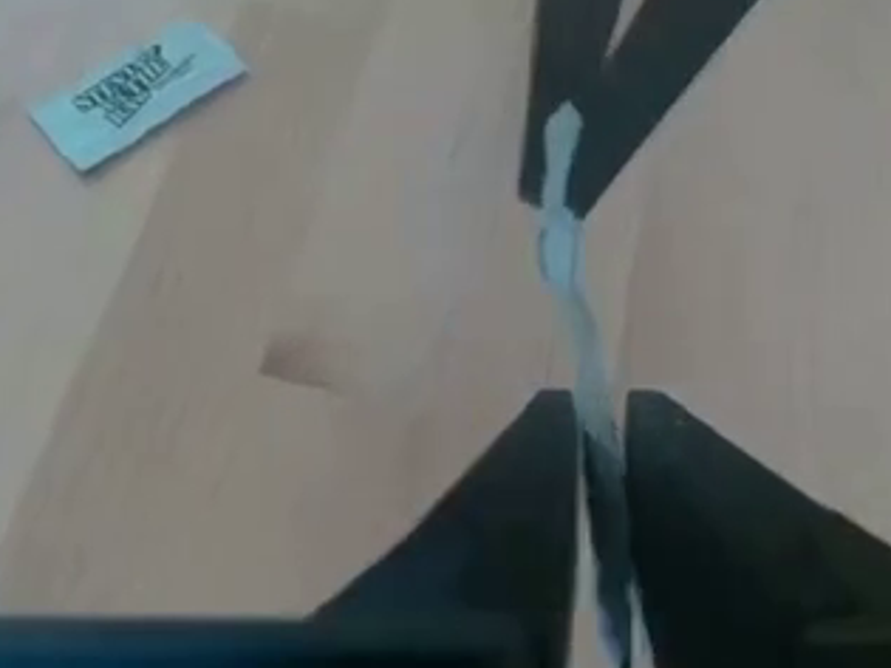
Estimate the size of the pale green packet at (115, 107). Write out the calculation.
Actual size ≈ 6.0 cm
Opposite edges: (54, 143), (224, 43)
Size in pixels = sqrt((224 - 54)^2 + (143 - 43)^2) = 197 px
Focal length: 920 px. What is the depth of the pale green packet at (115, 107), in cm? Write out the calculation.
Depth = focal length * actual size / size in pixels = 920 * 6.0 / 197 = 28.0 cm
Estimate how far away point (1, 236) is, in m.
0.255
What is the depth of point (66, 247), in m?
0.255
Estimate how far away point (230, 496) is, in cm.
22.6
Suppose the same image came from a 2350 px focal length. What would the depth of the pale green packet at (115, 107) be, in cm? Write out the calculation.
Depth = focal length * actual size / size in pixels = 2350 * 6.0 / 197 = 71.6 cm
